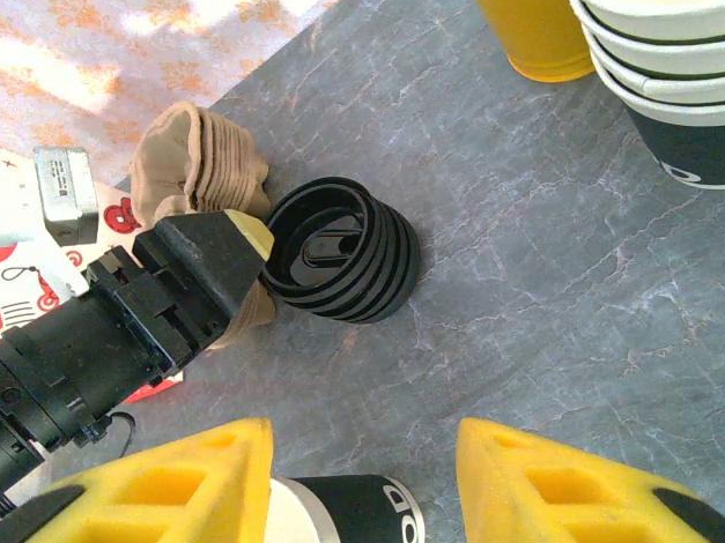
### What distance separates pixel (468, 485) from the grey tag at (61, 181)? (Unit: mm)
236 millimeters

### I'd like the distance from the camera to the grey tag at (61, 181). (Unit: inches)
9 inches

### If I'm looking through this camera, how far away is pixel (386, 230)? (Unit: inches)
11 inches

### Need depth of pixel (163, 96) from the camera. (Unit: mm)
582 millimeters

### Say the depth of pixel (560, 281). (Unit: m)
0.27 meters

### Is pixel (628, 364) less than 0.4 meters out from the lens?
yes

